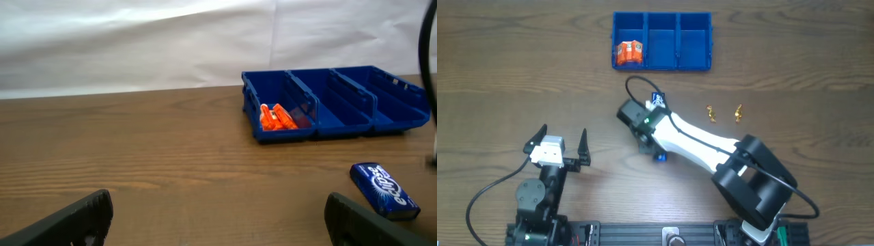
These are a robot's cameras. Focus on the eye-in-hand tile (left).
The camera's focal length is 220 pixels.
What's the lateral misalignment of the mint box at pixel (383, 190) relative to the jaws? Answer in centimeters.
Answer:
right by 20.2 centimetres
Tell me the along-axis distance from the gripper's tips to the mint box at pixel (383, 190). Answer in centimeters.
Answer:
14.8 centimetres
